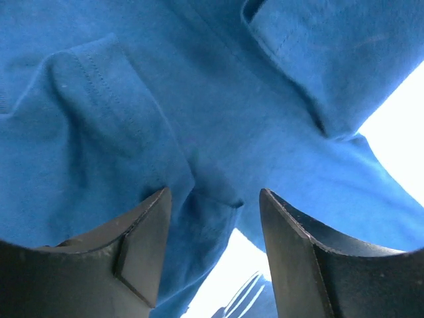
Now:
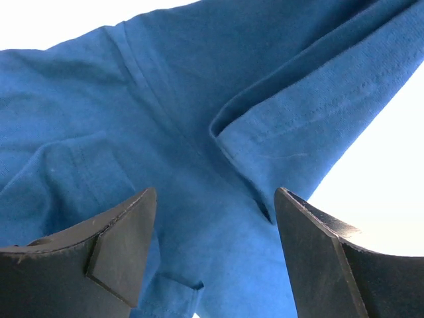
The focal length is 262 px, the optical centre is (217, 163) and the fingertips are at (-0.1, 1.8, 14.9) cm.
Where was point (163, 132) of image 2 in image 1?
[189, 28]
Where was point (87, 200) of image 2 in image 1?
[107, 118]
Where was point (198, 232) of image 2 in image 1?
[236, 148]
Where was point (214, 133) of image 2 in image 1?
[247, 17]
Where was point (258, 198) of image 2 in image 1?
[309, 106]
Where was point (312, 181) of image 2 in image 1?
[390, 81]
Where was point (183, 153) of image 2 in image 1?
[215, 55]
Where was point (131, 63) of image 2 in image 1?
out of view
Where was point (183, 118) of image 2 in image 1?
[210, 8]
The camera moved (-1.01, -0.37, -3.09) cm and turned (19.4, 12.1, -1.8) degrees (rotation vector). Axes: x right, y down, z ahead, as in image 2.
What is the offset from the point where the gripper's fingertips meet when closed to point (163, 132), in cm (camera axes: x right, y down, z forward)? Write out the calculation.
Same point in image 1: (189, 28)
Lens distortion: small
Without the rotation = (189, 28) rotated by (-19.4, -12.1, 1.8) degrees = (139, 122)
Shift in x = 139 - 163 = -24 px
Pixels from centre = 139 - 217 = -78 px
Depth = (focal length × move right - pixels from centre × move ahead) / shift = (262 × (-1.01) - (-78) × (-3.09)) / (-24) = (-264.62 - 241.02) / (-24) = -505.64 / (-24) = 21.1 cm
Right of the camera = (x - centre x) × depth / focal length = (163 - 217) × 21.1 / 262 = -4.3 cm
Down from the camera = (y - centre y) × depth / focal length = (132 - 163) × 21.1 / 262 = -2.5 cm
From the fingertips = (right, down, depth) - fingertips = (-4.3, -2.5, 21.1) - (-0.1, 1.8, 14.9) = (-4.2, -4.3, 6.2) cm
Would closing now pinch that exact spot? no
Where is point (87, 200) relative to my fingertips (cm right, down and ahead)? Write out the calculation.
Same point in image 1: (107, 118)
Lens distortion: small
Without the rotation = (107, 118) rotated by (-19.4, -12.1, 1.8) degrees = (35, 203)
Shift in x = 35 - 87 = -52 px
Pixels from centre = 35 - 217 = -182 px
Depth = (focal length × move right - pixels from centre × move ahead) / shift = (262 × (-1.01) - (-182) × (-3.09)) / (-52) = (-264.62 - 562.38) / (-52) = -827 / (-52) = 15.9 cm
Right of the camera = (x - centre x) × depth / focal length = (87 - 217) × 15.9 / 262 = -7.9 cm
Down from the camera = (y - centre y) × depth / focal length = (200 - 163) × 15.9 / 262 = 2.2 cm
From the fingertips = (right, down, depth) - fingertips = (-7.9, 2.2, 15.9) - (-0.1, 1.8, 14.9) = (-7.8, 0.4, 1.0) cm
Would closing now pinch that exact spot? no
